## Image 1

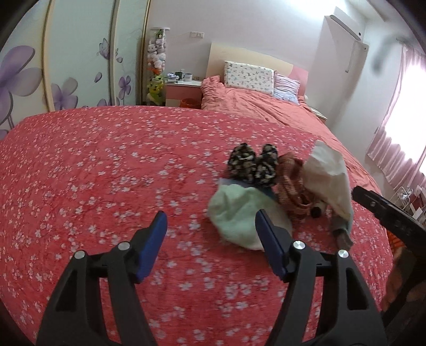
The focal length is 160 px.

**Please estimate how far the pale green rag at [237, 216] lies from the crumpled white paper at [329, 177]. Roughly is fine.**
14 centimeters

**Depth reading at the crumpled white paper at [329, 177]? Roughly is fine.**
18 centimeters

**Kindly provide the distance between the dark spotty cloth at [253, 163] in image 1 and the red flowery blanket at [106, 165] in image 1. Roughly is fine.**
21 centimeters

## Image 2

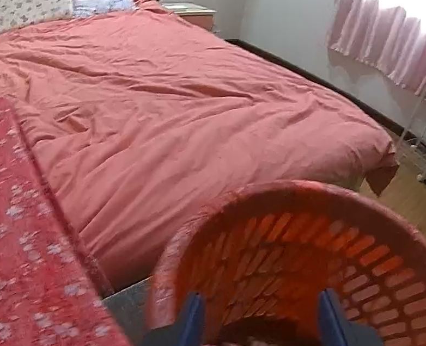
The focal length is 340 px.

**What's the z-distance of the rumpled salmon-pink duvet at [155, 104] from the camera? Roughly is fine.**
94 centimeters

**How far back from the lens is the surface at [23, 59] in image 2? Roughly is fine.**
120 centimeters

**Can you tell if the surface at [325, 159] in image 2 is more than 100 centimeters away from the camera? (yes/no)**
no

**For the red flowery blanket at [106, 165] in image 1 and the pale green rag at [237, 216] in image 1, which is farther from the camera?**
the red flowery blanket

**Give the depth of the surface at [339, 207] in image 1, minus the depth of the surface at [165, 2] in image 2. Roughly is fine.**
-219 centimeters

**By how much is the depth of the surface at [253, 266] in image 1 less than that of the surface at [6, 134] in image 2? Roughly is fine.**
17 centimeters

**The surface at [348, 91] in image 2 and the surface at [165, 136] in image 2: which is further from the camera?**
the surface at [348, 91] in image 2

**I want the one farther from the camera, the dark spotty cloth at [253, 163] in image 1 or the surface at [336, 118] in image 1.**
the surface at [336, 118] in image 1

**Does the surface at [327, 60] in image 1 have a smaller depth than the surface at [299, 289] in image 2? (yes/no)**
no

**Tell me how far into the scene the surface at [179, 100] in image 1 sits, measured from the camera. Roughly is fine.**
174 centimeters

